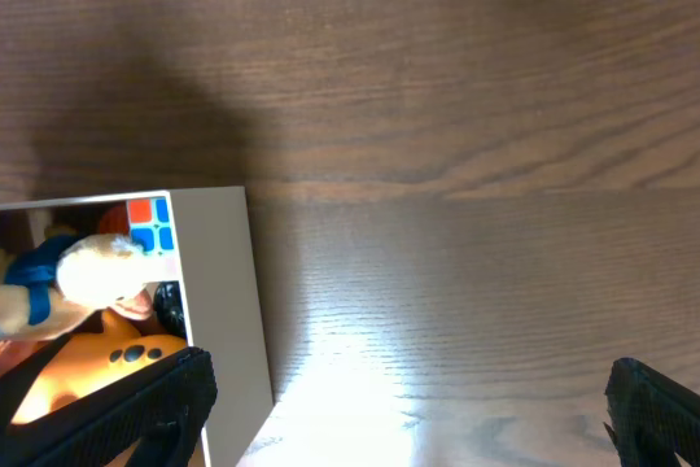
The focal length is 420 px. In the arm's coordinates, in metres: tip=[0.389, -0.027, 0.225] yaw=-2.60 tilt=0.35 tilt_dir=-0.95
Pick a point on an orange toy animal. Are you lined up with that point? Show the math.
Orange toy animal: at (97, 358)
Spot straight below the gripper: (417, 253)
Error right in the picture ≈ -0.223 m
Error up in the picture ≈ -0.071 m
Picture right, in the arm's axes = (cos(yaw), sin(yaw)) = (cos(-2.60), sin(-2.60)) = (-0.857, -0.516)
Picture up, in the arm's axes = (-sin(yaw), cos(yaw)) = (0.516, -0.857)
Move = error right × picture right + error up × picture up = -0.223 × (-0.857, -0.516) + (-0.071) × (0.516, -0.857) = (0.154, 0.176) m
Target = tip + move = (0.389, -0.027) + (0.154, 0.176) = (0.543, 0.149) m
Length of the move = √(0.154² + 0.176²) = 0.234 m
Lined up (within 0.02 m)? 0.234 ≥ 0.02, so no
